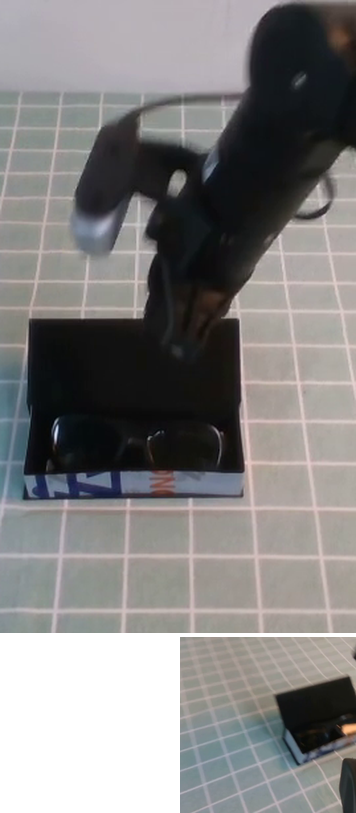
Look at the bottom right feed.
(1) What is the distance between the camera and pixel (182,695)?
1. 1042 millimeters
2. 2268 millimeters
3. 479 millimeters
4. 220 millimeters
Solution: 3.
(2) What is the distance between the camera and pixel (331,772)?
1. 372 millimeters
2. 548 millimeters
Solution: 1.
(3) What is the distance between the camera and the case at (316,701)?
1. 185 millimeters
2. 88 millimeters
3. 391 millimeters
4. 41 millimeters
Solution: 3.
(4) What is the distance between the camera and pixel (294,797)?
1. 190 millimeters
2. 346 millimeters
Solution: 2.
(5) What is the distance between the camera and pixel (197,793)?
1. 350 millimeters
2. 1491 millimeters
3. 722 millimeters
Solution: 1.
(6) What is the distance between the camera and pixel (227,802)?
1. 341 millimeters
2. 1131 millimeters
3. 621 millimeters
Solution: 1.
